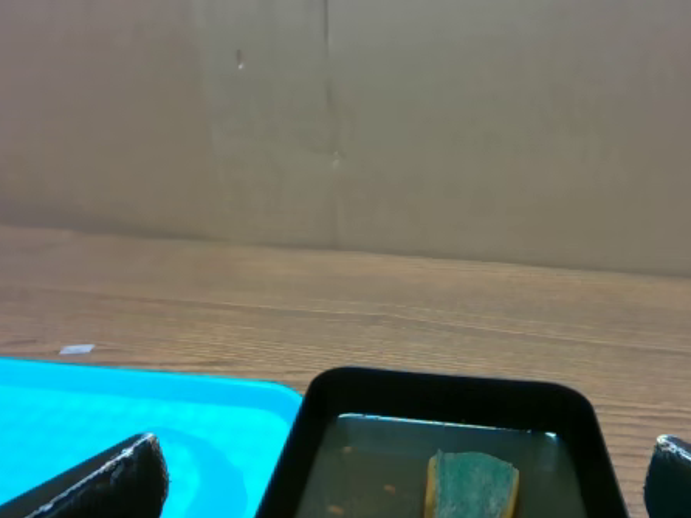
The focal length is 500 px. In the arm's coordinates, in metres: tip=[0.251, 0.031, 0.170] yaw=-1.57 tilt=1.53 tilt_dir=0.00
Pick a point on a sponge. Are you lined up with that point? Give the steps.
Sponge: at (471, 487)
Where the gripper would land if lowered vertically: below the picture
Gap right in the picture ≈ 0.039 m
Gap up in the picture ≈ 0.122 m
Picture right, in the arm's axes = (cos(yaw), sin(yaw)) = (cos(-1.57), sin(-1.57)) = (0.001, -1.000)
Picture up, in the arm's axes = (-sin(yaw), cos(yaw)) = (1.000, 0.001)
Move = gap right * picture right + gap up * picture up = 0.039 * (0.001, -1.000) + 0.122 * (1.000, 0.001) = (0.122, -0.039) m
New position = tip + move = (0.251, 0.031) + (0.122, -0.039) = (0.373, -0.008) m
Distance to move = sqrt(0.122^2 + (-0.039)^2) = 0.128 m
Lined up (within 0.02 m)? 0.128 >= 0.02, so no
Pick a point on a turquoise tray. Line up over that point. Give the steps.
Turquoise tray: at (13, 417)
Where the gripper would land if lowered vertically: below the picture
Gap right in the picture ≈ -0.277 m
Gap up in the picture ≈ 0.201 m
Picture right, in the arm's axes = (cos(yaw), sin(yaw)) = (cos(-1.57), sin(-1.57)) = (0.001, -1.000)
Picture up, in the arm's axes = (-sin(yaw), cos(yaw)) = (1.000, 0.001)
Move = gap right * picture right + gap up * picture up = -0.277 * (0.001, -1.000) + 0.201 * (1.000, 0.001) = (0.201, 0.277) m
New position = tip + move = (0.251, 0.031) + (0.201, 0.277) = (0.452, 0.308) m
Distance to move = sqrt(0.201^2 + 0.277^2) = 0.342 m
Lined up already (within 0.02 m)? 0.342 >= 0.02, so no
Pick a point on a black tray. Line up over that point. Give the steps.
Black tray: at (378, 416)
Where the gripper would land if lowered vertically: below the picture
Gap right in the picture ≈ -0.016 m
Gap up in the picture ≈ 0.210 m
Picture right, in the arm's axes = (cos(yaw), sin(yaw)) = (cos(-1.57), sin(-1.57)) = (0.001, -1.000)
Picture up, in the arm's axes = (-sin(yaw), cos(yaw)) = (1.000, 0.001)
Move = gap right * picture right + gap up * picture up = -0.016 * (0.001, -1.000) + 0.210 * (1.000, 0.001) = (0.210, 0.016) m
New position = tip + move = (0.251, 0.031) + (0.210, 0.016) = (0.461, 0.047) m
Distance to move = sqrt(0.210^2 + 0.016^2) = 0.211 m
Lined up already (within 0.02 m)? 0.211 >= 0.02, so no
